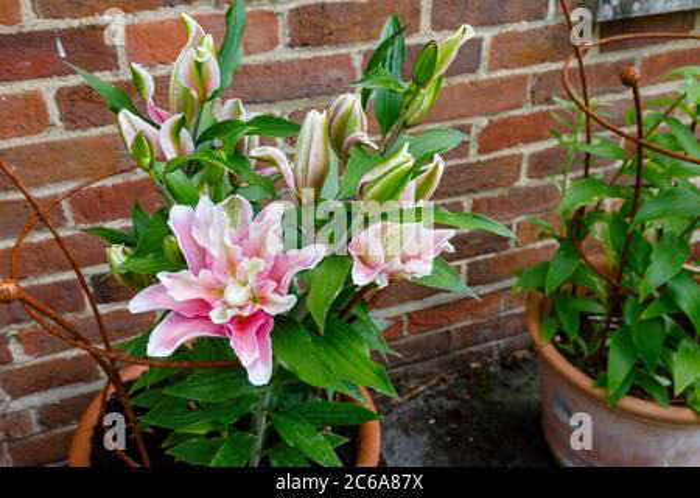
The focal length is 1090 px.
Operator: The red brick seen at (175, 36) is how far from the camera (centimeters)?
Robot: 147 centimeters.
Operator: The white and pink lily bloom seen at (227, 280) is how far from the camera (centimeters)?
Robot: 107 centimeters.
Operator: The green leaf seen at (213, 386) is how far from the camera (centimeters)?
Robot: 123 centimeters.
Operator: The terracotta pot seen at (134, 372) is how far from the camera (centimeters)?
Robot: 158 centimeters.
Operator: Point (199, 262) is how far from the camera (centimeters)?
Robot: 108 centimeters.
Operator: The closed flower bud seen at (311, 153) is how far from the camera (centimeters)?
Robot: 111 centimeters.
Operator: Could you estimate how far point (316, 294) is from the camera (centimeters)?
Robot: 110 centimeters.
